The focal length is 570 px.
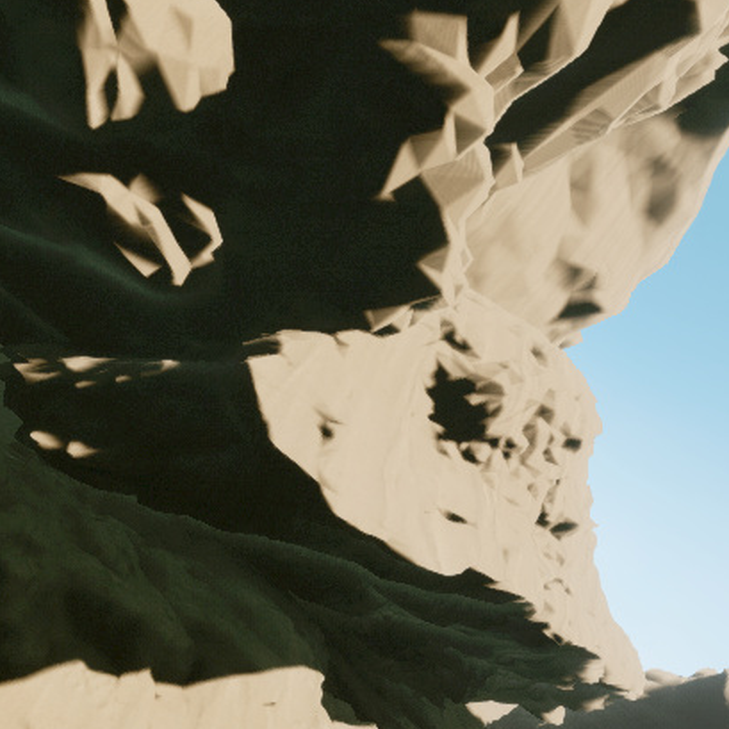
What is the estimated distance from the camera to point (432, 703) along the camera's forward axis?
1121 inches

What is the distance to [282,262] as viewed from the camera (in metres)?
14.9

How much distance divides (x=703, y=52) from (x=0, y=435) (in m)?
53.8

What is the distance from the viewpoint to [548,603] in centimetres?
1809

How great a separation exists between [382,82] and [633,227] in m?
20.9

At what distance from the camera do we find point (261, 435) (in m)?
11.4

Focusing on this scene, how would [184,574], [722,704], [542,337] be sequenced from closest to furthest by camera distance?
1. [184,574]
2. [542,337]
3. [722,704]

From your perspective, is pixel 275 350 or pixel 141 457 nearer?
pixel 141 457

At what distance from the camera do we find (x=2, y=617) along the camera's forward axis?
10.3 meters

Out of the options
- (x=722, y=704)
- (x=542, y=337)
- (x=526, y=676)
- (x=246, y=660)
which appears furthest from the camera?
(x=722, y=704)

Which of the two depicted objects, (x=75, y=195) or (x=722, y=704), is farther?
(x=722, y=704)

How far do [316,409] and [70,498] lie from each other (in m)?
8.47

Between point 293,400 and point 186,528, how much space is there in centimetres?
1123

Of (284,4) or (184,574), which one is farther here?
(184,574)

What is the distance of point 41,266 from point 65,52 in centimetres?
640

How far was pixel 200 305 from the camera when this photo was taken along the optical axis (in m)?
15.9

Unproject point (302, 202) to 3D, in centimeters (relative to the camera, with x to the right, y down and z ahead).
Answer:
(-153, -393, 1377)

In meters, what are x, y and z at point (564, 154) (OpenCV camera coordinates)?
(6.85, -7.24, 19.74)

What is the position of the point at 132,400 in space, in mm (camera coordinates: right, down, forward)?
(-4944, 759, 12035)

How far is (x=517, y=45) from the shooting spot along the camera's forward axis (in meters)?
13.2

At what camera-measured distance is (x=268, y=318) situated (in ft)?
53.4

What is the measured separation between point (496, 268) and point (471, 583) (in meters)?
14.2

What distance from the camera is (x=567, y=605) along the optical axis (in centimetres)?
1895
